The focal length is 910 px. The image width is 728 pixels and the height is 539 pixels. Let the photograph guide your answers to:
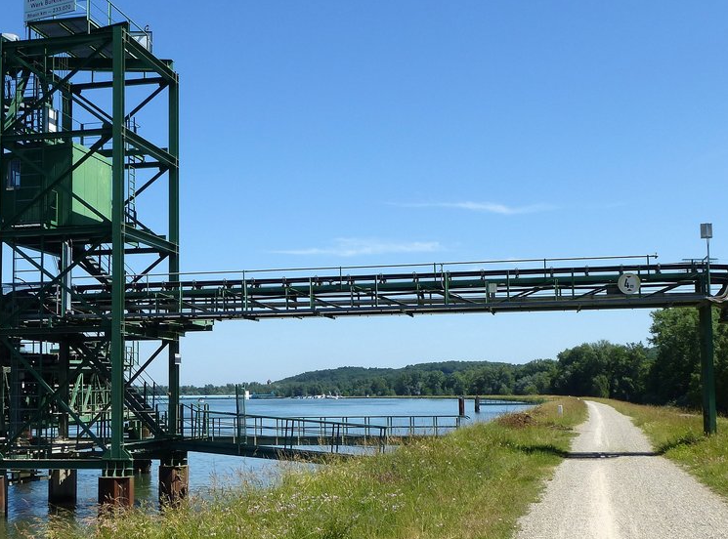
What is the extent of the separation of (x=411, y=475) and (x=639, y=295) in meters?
14.0

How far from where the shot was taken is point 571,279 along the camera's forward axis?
31626 mm

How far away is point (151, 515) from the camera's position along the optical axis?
677 inches

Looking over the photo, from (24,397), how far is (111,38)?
535 inches

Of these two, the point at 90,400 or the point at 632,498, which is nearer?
the point at 632,498

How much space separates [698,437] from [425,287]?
10366mm

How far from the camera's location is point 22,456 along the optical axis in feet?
101

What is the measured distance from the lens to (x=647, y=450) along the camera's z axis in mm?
32154

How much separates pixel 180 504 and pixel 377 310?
47.7 ft

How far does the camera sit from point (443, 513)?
633 inches

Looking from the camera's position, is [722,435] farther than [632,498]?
Yes

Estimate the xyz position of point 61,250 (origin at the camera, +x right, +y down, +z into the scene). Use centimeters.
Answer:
(-1085, -68, 3209)

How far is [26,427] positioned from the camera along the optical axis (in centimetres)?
3107

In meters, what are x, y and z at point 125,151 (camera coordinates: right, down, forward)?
(-8.70, -4.29, 32.61)

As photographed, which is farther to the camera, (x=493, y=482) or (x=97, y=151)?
(x=97, y=151)

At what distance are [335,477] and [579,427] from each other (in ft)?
97.2

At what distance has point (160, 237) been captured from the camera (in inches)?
1358

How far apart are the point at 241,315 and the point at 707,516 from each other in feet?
60.3

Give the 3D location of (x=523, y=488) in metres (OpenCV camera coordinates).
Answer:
(3.56, 4.92, 21.14)

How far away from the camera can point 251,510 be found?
15.8m

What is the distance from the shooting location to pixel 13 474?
127ft
